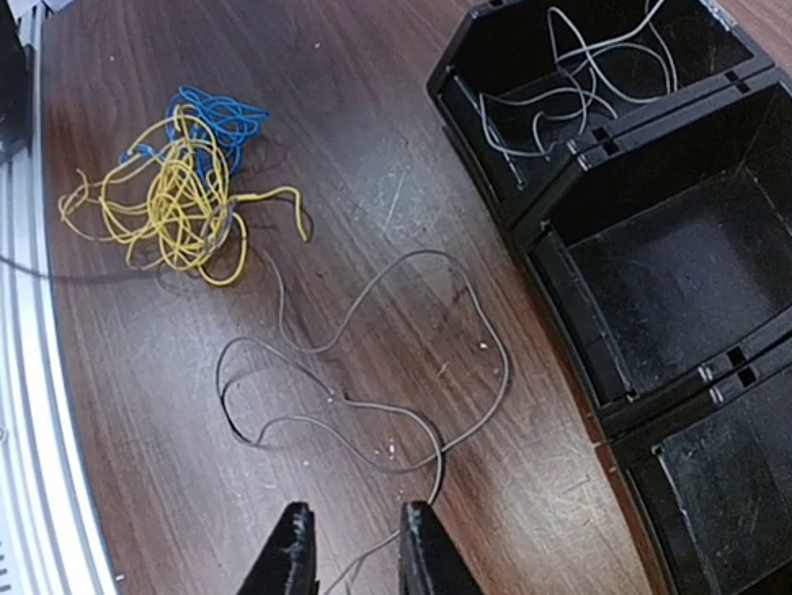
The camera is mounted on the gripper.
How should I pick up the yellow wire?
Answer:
Lift it slowly and gently work it free of the blue wire so the tangle doesn't tighten.
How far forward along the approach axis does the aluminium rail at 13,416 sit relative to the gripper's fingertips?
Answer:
In the gripper's forward direction, the gap from the tips to the aluminium rail at 13,416 measures 21.2 centimeters.
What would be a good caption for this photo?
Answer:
Tangled wires beside black bins
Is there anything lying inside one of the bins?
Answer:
Yes, a grey wire
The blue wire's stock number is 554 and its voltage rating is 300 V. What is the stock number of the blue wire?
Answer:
554
